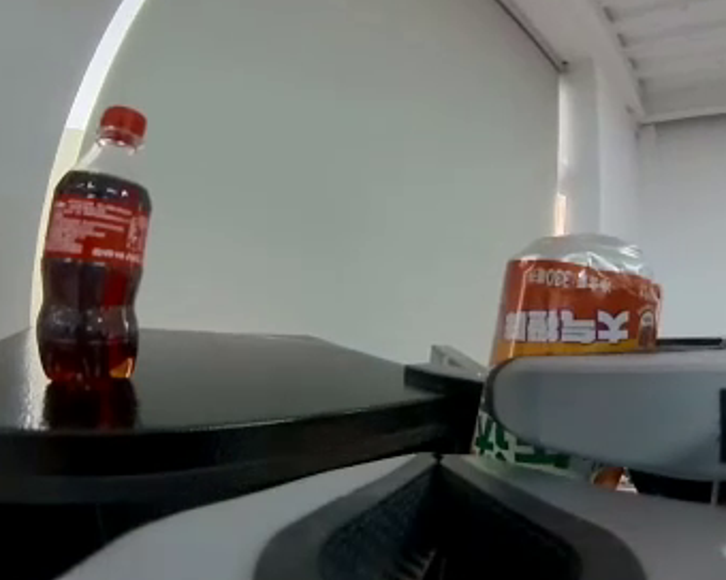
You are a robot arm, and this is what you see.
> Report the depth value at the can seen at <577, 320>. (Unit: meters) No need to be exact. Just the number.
0.09
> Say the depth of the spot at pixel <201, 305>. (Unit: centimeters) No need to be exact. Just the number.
65
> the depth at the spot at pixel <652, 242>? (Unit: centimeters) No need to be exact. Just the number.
172
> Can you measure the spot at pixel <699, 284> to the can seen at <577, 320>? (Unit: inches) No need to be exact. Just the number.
101
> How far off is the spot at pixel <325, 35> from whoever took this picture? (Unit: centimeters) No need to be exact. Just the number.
75
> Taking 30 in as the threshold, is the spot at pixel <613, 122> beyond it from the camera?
yes
